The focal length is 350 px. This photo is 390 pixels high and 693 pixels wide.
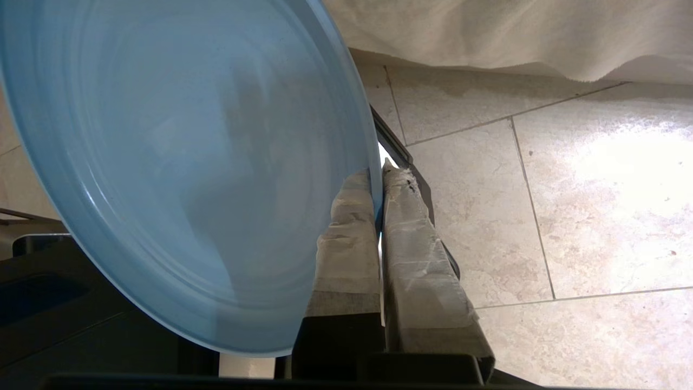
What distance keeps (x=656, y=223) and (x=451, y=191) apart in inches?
12.41

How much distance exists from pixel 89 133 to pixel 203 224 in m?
0.072

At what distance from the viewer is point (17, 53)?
0.143m

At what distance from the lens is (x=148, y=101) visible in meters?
0.166

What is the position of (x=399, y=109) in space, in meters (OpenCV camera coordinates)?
(0.095, -0.161, 0.652)

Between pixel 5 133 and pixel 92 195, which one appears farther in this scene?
pixel 5 133

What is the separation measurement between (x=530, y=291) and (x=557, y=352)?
0.380ft

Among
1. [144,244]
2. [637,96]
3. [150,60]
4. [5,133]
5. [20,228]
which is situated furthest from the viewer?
[5,133]

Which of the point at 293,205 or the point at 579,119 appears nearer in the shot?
the point at 293,205

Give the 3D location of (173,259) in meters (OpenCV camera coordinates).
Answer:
(-0.099, 0.036, 0.195)

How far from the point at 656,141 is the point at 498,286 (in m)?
0.333

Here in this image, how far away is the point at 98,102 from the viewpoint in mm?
167

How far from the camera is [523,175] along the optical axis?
594 mm

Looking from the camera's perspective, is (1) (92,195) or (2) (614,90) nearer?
(1) (92,195)

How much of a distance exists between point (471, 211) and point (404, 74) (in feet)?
0.919

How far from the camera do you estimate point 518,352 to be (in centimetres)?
62.3

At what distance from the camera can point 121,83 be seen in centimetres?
16.2

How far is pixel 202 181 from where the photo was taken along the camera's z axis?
0.587ft

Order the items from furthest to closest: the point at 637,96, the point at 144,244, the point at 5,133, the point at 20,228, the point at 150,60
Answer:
the point at 5,133 > the point at 637,96 > the point at 20,228 > the point at 144,244 > the point at 150,60

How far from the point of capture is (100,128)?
0.174 meters

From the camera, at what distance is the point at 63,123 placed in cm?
16.9

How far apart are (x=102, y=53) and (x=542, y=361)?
29.08 inches

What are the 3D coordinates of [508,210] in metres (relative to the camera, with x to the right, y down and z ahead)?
(0.279, 0.027, 0.608)
